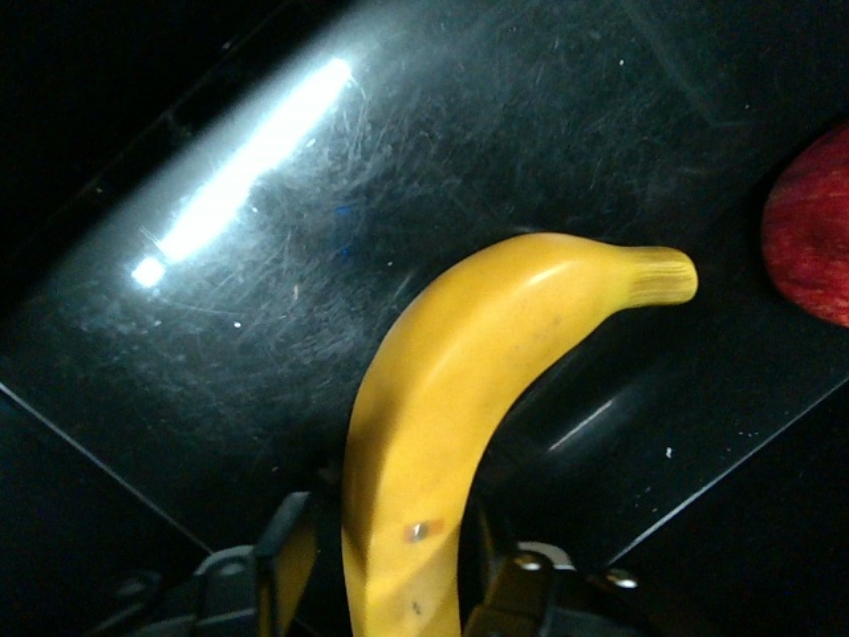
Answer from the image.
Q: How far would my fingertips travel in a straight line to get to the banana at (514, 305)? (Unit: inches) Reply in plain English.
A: The banana at (514, 305) sits 3.2 inches from the gripper's fingertips.
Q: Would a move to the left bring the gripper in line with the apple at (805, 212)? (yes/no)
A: No.
